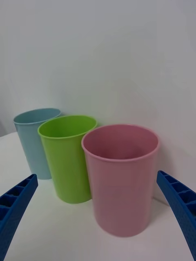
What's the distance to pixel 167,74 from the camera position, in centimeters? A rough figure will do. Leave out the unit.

33

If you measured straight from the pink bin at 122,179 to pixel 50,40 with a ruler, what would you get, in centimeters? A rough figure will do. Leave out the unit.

48

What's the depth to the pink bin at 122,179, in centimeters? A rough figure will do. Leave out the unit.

30

